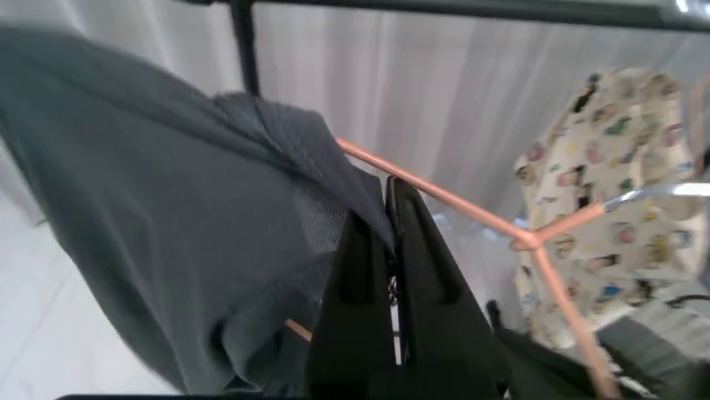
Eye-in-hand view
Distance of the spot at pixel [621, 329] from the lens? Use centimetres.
105.3 cm
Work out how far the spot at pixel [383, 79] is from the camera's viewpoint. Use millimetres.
1083 mm
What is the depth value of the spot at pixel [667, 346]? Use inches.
39.1 in
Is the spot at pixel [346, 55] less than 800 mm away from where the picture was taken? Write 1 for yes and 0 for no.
0
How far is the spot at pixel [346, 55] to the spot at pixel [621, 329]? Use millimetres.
1148 mm
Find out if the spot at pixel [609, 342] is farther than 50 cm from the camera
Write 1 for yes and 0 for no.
1
